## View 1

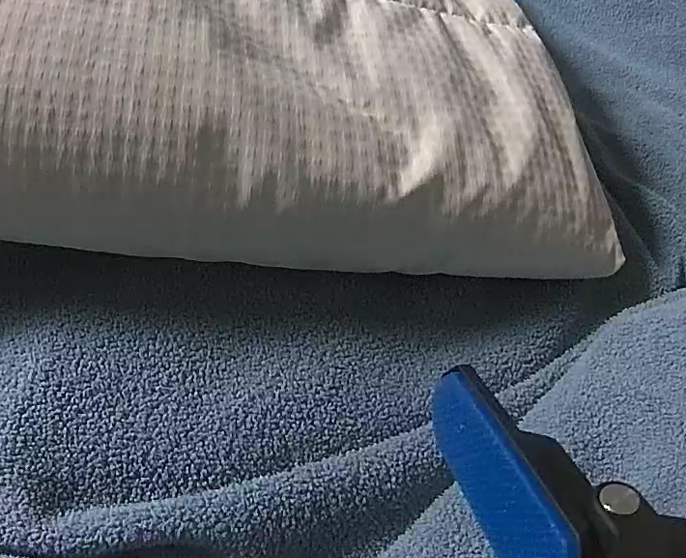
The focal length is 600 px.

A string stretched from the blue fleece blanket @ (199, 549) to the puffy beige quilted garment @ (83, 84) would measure 147 millimeters.
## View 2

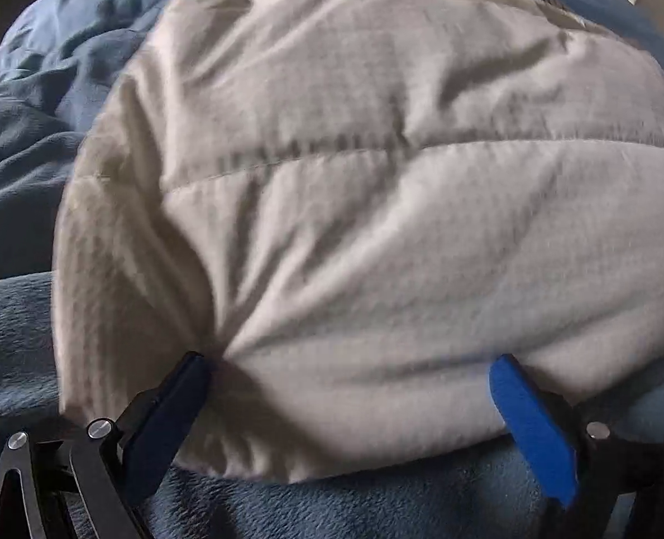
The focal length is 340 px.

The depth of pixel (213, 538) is 95 millimeters.
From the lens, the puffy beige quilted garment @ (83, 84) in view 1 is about 169 millimeters away.
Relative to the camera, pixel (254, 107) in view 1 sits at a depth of 190 millimeters.
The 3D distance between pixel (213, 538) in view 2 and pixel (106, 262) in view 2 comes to 109 millimeters.
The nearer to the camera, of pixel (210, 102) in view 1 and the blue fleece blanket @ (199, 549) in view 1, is the blue fleece blanket @ (199, 549) in view 1.
